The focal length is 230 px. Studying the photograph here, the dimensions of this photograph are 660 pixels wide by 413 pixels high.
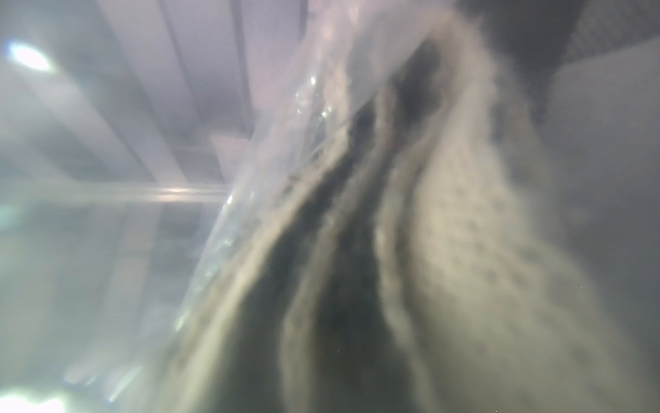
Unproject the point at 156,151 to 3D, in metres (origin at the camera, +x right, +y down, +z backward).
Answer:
(-0.431, -0.129, -0.565)

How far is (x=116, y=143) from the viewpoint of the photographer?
0.53 m

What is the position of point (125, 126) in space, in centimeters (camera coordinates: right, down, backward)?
(-44.8, -16.4, -49.9)

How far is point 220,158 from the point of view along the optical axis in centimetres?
60.4

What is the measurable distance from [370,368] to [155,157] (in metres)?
0.71

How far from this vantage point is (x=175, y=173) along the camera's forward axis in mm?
636

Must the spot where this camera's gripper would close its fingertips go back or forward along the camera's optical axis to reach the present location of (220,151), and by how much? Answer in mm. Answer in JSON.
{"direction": "forward", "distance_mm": 486}

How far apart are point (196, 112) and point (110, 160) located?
0.30m

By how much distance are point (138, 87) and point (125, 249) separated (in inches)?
14.63

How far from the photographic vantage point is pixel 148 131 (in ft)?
1.69

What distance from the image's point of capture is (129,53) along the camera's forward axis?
0.39 m

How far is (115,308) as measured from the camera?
0.52 m

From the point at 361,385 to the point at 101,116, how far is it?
2.224 feet

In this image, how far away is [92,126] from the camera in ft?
1.62

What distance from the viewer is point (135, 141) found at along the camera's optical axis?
1.748 feet

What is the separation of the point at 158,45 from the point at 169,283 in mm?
476

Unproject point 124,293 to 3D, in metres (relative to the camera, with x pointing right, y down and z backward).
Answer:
(-0.487, 0.186, -0.538)

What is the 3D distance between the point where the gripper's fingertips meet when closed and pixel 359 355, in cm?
3.9

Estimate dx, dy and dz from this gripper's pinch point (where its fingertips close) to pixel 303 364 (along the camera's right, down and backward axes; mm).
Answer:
(-8, -13, 36)

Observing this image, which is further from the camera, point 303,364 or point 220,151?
point 220,151

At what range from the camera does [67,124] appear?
0.49m

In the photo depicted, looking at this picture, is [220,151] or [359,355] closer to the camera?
[359,355]

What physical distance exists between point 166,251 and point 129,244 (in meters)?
0.09
